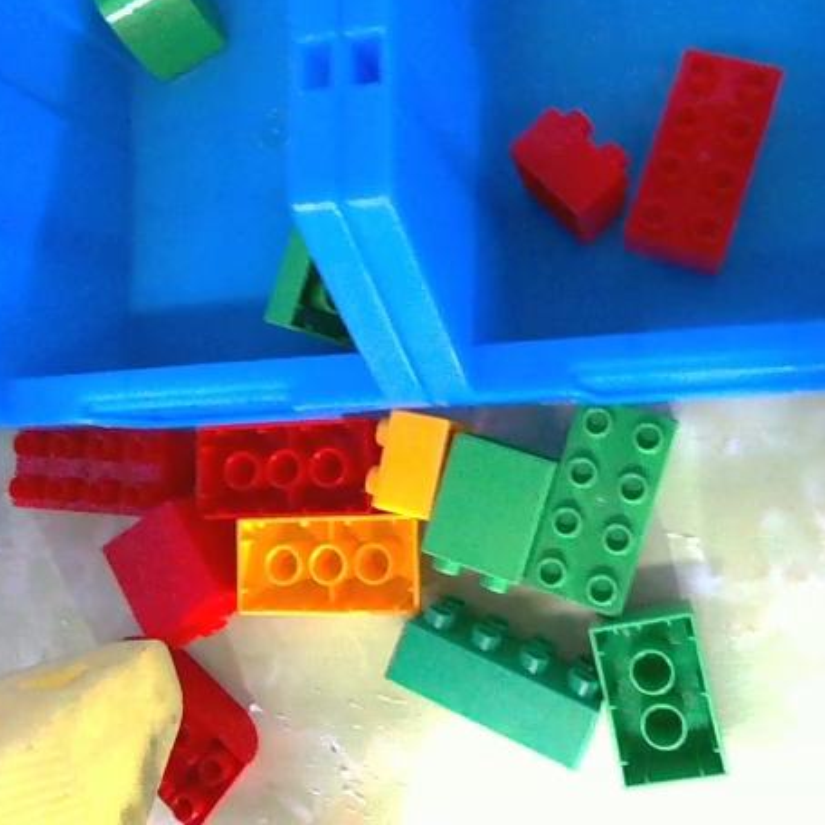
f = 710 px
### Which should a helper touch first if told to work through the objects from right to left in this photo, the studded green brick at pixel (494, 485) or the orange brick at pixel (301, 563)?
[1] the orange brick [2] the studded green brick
2

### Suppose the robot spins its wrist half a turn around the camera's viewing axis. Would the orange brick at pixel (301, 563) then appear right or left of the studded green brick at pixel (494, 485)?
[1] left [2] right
2

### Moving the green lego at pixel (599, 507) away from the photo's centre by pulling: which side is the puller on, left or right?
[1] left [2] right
2

